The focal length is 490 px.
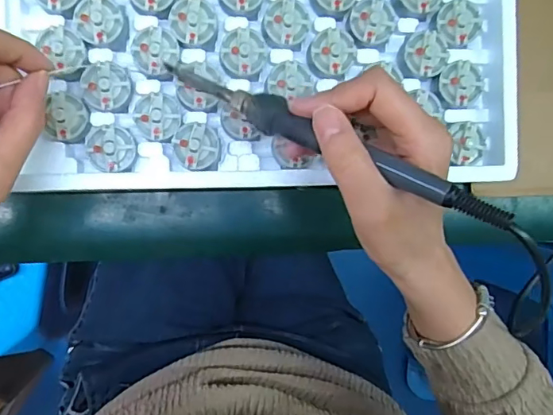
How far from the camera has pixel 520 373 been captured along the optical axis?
0.311 m

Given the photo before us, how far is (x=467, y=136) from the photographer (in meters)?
0.342

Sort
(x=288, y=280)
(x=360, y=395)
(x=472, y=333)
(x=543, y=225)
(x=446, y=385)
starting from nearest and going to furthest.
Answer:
(x=472, y=333), (x=446, y=385), (x=543, y=225), (x=360, y=395), (x=288, y=280)

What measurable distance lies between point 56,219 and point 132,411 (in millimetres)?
162

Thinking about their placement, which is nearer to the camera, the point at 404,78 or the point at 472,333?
the point at 472,333

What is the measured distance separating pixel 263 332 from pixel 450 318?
244 millimetres

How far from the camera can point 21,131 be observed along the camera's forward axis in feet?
0.820

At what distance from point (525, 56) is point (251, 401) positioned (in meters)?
0.358

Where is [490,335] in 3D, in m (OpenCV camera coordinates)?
(0.130, 0.078, 0.303)

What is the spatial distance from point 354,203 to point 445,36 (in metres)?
0.165

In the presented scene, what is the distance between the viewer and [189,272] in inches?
18.51

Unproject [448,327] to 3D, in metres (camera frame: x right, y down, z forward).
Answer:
(0.103, 0.072, 0.298)

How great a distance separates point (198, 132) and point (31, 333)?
0.432m

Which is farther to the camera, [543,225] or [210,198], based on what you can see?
[543,225]

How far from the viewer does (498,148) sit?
34.3cm

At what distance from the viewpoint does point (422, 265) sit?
287 millimetres

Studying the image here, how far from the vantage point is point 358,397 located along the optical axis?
0.439 m

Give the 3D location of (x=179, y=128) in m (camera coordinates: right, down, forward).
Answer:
(-0.065, -0.053, 0.320)

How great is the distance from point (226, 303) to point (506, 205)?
0.938 feet

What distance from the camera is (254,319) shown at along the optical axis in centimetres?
53.7

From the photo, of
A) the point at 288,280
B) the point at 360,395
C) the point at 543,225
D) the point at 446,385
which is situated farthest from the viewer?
the point at 288,280

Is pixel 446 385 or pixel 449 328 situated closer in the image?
pixel 449 328

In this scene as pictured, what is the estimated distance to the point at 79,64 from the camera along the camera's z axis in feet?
1.025
